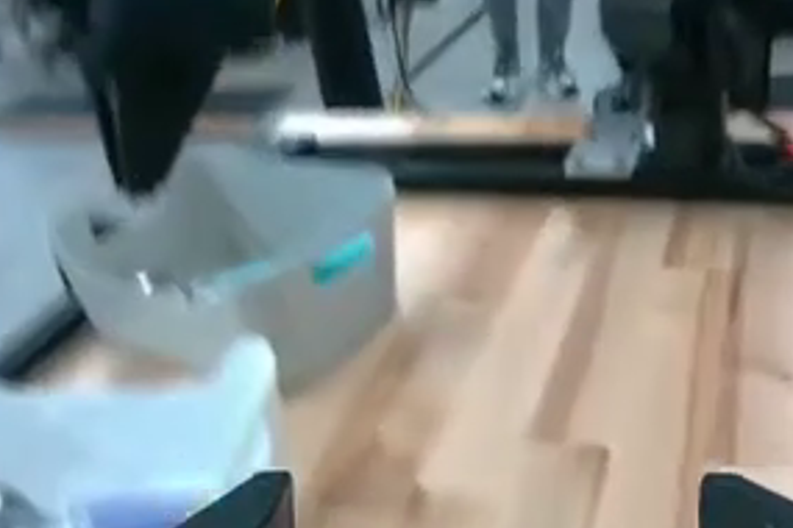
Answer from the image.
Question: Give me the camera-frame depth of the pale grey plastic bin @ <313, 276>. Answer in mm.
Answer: about 490 millimeters

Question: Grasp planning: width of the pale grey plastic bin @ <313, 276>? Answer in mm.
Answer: about 219 millimeters

